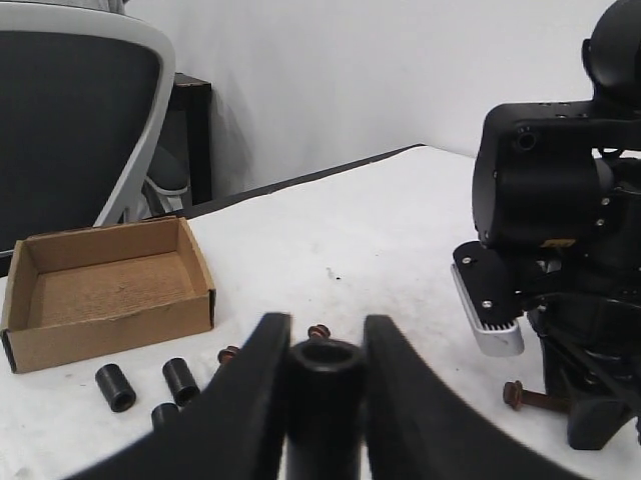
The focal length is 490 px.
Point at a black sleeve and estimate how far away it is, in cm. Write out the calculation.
Position in the image: (325, 384)
Edges: (287, 408), (360, 409)
Size in the image = √((360 - 287)² + (409 - 408)²) = 73 px
Actual size ≈ 1.5 cm
Distance from the camera = focal length × actual size / size in the image = 490 × 1.5 / 73 = 10.1 cm
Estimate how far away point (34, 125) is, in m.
0.70
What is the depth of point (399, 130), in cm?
101.8
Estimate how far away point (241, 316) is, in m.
0.45
